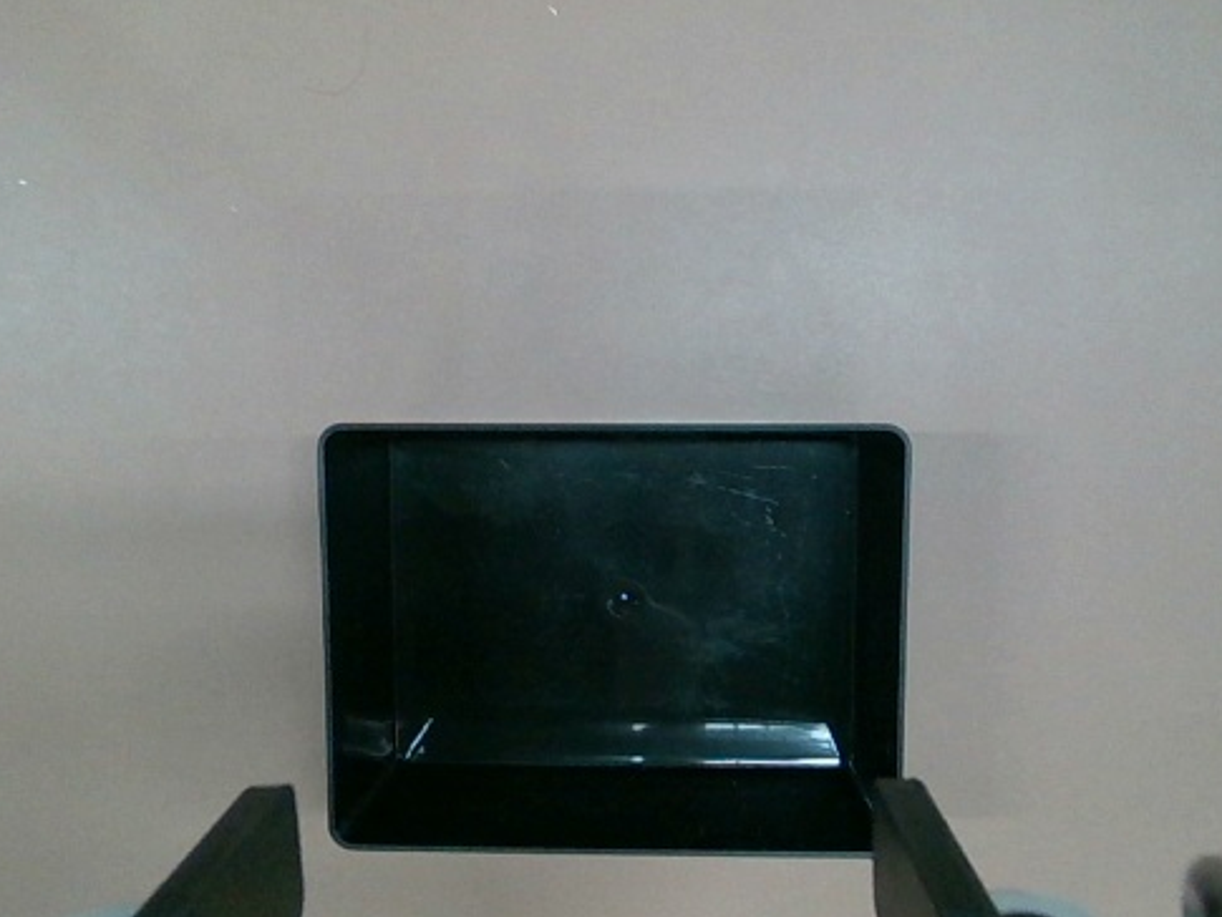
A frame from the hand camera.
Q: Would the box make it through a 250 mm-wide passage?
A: No
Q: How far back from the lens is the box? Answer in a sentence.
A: Looking through the camera, the box is about 633 mm away.
